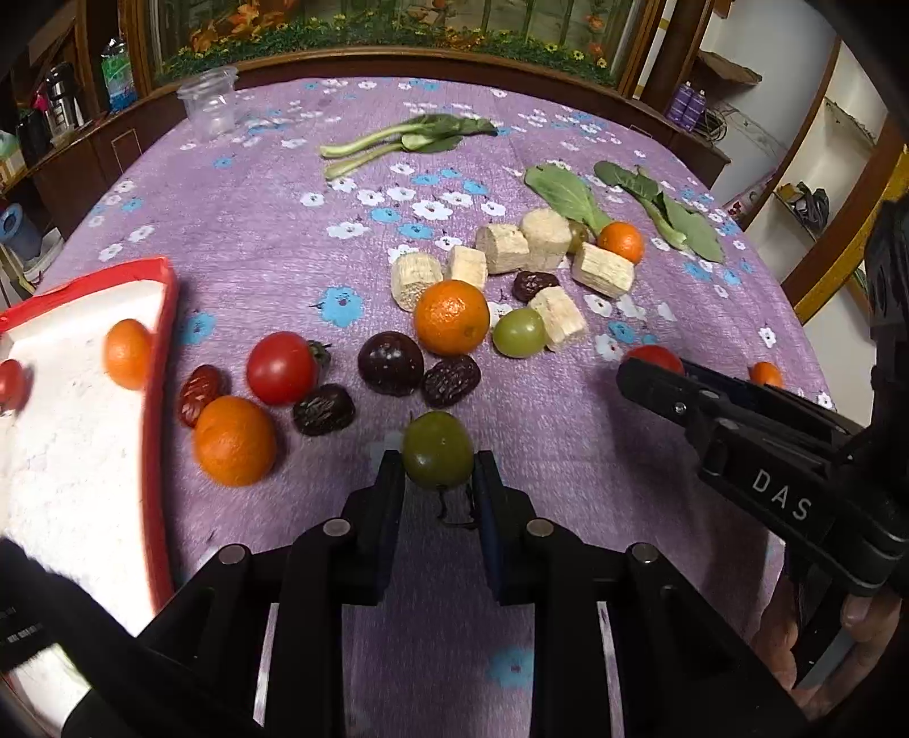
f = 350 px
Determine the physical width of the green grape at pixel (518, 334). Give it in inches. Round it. 1 in
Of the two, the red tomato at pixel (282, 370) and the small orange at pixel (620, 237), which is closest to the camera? the red tomato
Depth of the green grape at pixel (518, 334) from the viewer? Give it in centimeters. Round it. 16 cm
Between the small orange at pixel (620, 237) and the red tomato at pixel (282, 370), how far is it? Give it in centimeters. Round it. 22 cm
